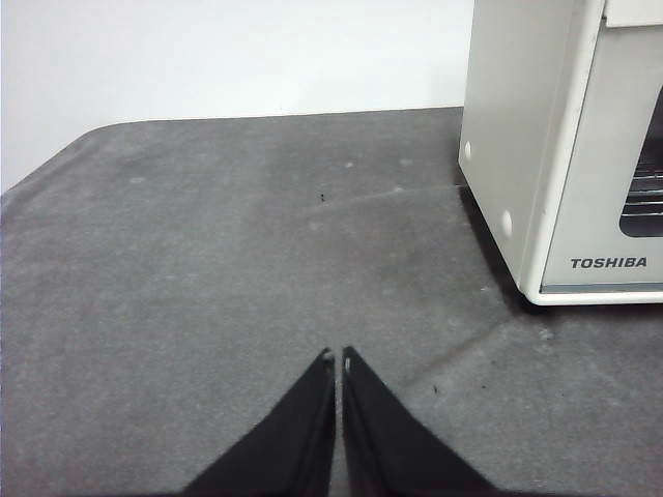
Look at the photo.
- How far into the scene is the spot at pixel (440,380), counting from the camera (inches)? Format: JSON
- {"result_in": 10.6}
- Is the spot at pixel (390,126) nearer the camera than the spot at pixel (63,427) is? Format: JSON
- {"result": false}
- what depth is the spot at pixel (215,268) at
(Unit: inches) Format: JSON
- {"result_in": 14.8}
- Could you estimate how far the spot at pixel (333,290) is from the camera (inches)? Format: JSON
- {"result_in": 13.5}
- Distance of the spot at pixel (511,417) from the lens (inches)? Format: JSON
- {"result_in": 9.6}
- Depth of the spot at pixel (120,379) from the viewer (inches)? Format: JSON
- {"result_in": 11.1}
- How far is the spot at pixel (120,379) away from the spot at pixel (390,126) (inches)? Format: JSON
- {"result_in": 19.0}
